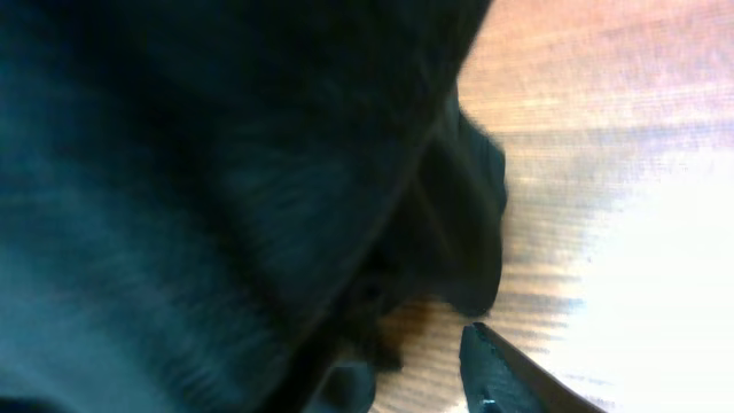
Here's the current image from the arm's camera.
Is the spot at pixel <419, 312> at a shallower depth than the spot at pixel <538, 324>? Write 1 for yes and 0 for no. 0
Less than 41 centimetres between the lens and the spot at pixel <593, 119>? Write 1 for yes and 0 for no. 1
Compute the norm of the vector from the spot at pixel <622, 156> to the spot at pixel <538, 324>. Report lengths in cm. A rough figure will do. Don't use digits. Twelve centimetres
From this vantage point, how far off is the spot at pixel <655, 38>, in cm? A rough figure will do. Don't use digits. Twenty-five centimetres
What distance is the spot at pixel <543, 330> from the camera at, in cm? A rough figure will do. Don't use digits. Twenty-two centimetres
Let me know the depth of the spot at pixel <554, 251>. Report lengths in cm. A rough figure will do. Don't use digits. Twenty-three centimetres
